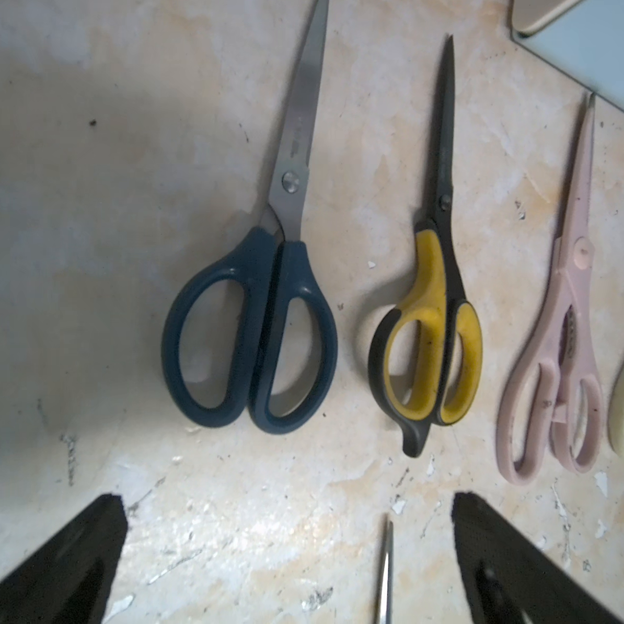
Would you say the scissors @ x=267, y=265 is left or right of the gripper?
left
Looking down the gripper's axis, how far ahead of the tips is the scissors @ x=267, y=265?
5.9 centimetres
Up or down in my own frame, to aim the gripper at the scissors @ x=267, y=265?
up
